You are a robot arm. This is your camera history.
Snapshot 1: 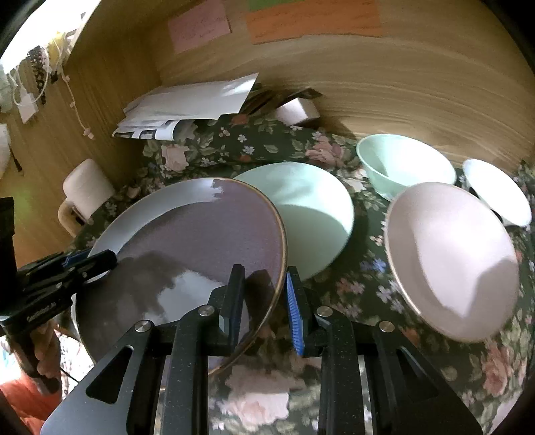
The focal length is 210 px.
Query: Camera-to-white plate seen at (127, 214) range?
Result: 191 mm
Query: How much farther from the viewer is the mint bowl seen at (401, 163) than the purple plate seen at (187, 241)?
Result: 87 mm
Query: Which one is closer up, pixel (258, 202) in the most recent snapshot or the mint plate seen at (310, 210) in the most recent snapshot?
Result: pixel (258, 202) in the most recent snapshot
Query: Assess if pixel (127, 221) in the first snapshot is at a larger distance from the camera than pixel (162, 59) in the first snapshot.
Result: no
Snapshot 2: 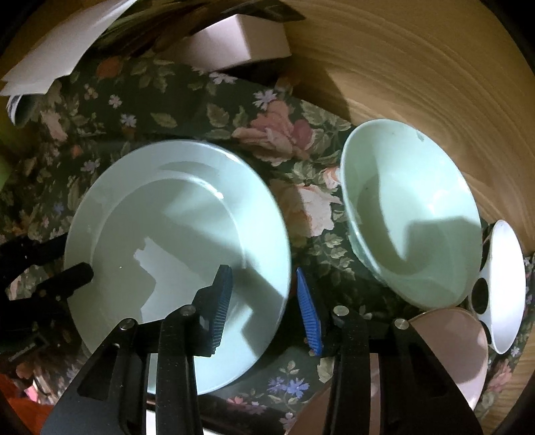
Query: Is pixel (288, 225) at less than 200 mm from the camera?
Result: yes
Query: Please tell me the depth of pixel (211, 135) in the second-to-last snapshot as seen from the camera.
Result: 267 mm
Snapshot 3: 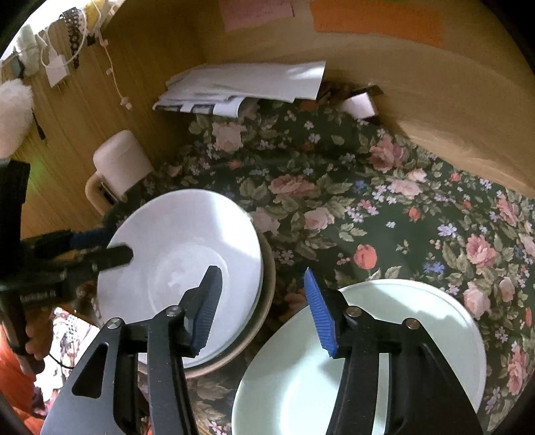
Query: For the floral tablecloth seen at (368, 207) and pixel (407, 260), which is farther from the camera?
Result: the floral tablecloth seen at (368, 207)
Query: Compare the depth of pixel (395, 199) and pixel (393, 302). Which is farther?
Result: pixel (395, 199)
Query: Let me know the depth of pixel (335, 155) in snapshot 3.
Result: 274 mm
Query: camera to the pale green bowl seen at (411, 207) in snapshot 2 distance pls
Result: 151 mm
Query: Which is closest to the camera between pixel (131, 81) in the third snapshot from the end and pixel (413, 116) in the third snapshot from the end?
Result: pixel (413, 116) in the third snapshot from the end
